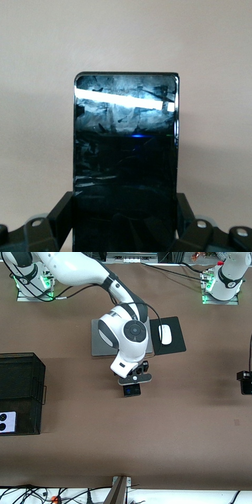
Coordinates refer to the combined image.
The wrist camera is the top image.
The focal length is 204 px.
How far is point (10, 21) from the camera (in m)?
0.253
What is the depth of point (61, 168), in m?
0.273
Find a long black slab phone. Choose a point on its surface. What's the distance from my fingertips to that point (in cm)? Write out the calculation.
Where the fingertips would meet: at (127, 200), depth: about 16.4 cm
Long black slab phone: at (125, 152), depth: about 13.9 cm
Forward = object depth - fingertip depth = 13.9 - 16.4 = -2.5 cm
Right of the fingertips: about 0.1 cm
Down from the fingertips: about -4.2 cm
Distance = sqrt(forward^2 + right^2 + down^2) = sqrt((-2.5)^2 + 0.1^2 + (-4.2)^2) = 4.9 cm
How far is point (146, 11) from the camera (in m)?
0.260
